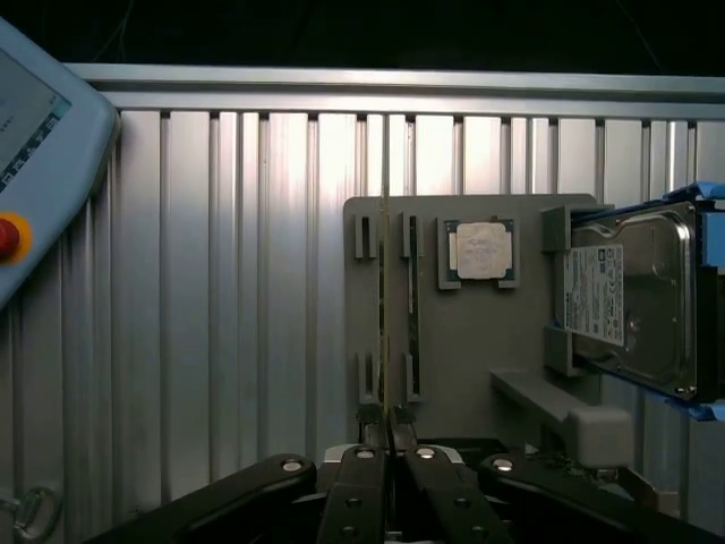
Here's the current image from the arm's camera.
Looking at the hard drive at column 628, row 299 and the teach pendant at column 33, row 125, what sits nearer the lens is the hard drive.
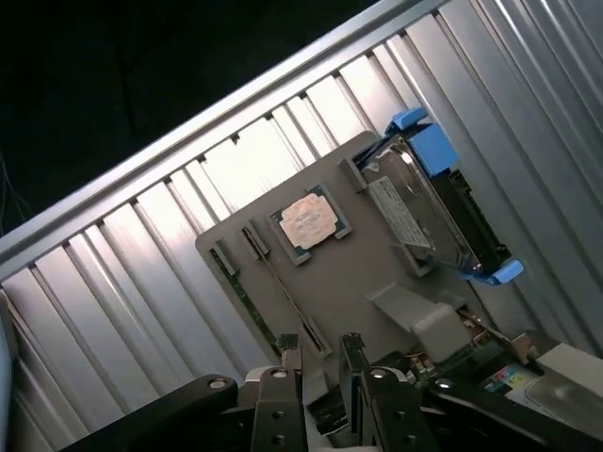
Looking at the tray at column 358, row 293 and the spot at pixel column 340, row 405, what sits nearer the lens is the spot at pixel column 340, row 405.
